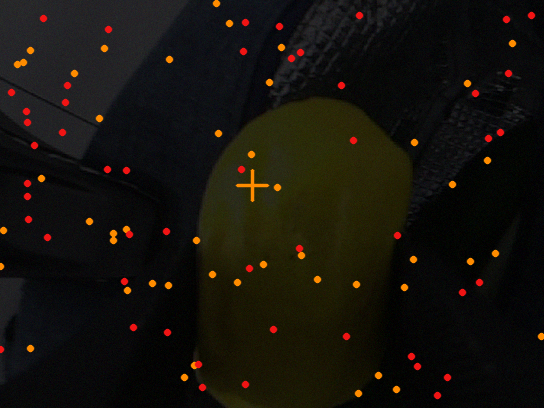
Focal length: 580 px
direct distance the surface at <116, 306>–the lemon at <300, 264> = 0.031 m
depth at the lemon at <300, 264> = 0.104 m
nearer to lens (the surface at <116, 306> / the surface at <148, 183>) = the surface at <116, 306>
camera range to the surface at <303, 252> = 0.103 m
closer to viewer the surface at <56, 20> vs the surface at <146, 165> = the surface at <146, 165>
